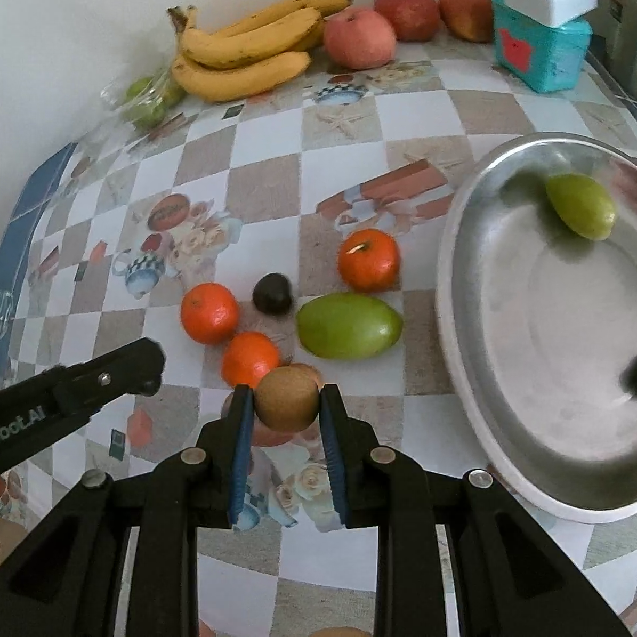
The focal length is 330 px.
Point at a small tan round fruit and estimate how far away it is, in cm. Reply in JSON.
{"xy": [285, 395], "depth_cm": 11.5}
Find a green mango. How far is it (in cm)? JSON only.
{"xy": [338, 325], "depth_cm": 16.6}
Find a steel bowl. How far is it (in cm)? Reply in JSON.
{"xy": [549, 315], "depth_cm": 14.7}
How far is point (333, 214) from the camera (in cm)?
22.1
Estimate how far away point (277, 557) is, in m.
0.16
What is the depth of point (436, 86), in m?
0.22
